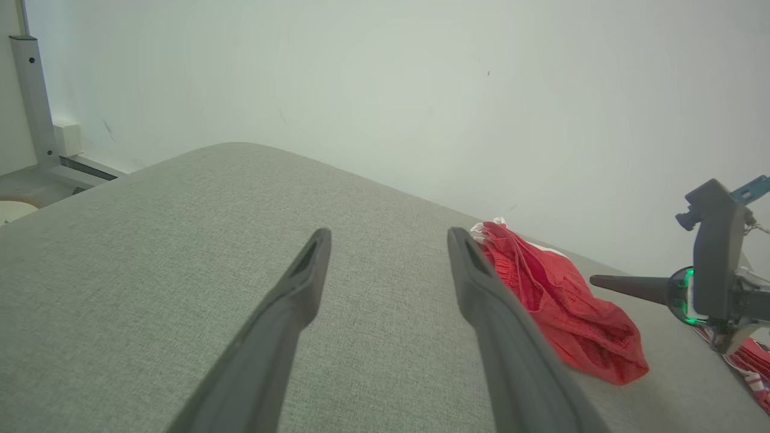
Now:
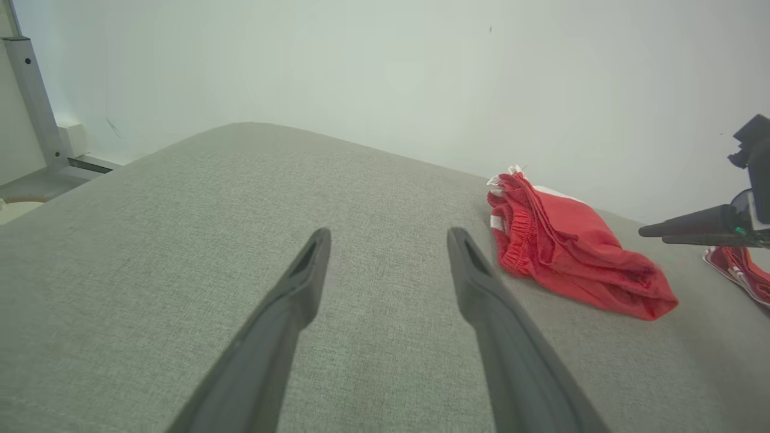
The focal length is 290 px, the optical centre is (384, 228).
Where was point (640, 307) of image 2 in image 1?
[611, 370]
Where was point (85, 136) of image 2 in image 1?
[80, 137]
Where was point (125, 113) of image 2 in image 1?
[124, 119]
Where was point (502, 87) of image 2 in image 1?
[496, 129]
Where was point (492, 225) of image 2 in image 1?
hidden
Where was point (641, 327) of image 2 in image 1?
[611, 392]
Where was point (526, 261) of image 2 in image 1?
hidden
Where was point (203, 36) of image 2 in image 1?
[209, 53]
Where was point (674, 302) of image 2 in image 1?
[644, 368]
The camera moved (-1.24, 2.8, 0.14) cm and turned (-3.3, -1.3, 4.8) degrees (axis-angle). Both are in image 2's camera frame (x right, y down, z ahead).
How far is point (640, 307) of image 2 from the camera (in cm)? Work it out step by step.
Same point in image 1: (611, 370)
Lens distortion: too large to triangulate
Depth by eye ≈ 26.7 cm
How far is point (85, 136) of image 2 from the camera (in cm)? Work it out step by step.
Same point in image 1: (80, 137)
Lens distortion: too large to triangulate
Depth by eye ≈ 75.0 cm
